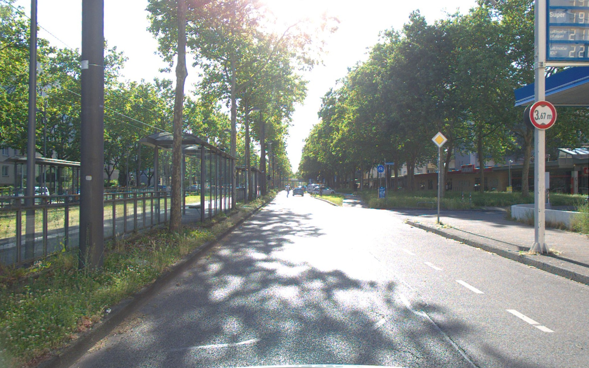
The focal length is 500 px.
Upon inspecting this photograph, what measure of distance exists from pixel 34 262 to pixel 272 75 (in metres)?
27.6

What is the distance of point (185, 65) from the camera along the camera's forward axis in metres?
12.5

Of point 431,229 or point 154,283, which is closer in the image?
point 154,283

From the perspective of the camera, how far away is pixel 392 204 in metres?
35.4

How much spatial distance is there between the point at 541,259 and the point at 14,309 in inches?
354

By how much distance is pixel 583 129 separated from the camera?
35.8 m

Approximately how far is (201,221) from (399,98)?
25421 millimetres

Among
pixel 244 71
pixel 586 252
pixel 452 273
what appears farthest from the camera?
pixel 244 71

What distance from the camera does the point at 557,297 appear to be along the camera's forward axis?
7055 mm

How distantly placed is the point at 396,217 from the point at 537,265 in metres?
14.4

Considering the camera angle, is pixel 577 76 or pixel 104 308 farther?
pixel 577 76

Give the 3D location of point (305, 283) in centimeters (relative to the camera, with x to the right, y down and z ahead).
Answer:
(9, 157, 793)

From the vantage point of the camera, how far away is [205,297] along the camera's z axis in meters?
6.87

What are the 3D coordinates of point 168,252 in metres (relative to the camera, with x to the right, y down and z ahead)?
(-2.42, 1.26, 9.19)

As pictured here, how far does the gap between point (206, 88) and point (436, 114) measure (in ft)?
56.3

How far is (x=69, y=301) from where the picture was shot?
5381 millimetres

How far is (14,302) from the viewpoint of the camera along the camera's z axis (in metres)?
5.24

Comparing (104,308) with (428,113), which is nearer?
(104,308)

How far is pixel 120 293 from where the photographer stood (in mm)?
6170

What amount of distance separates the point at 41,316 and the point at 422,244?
10304mm

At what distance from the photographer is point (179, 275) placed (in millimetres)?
8286

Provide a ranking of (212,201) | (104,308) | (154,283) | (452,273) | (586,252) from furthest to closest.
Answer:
(212,201)
(586,252)
(452,273)
(154,283)
(104,308)

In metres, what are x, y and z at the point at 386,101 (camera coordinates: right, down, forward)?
(7.51, -6.51, 42.63)
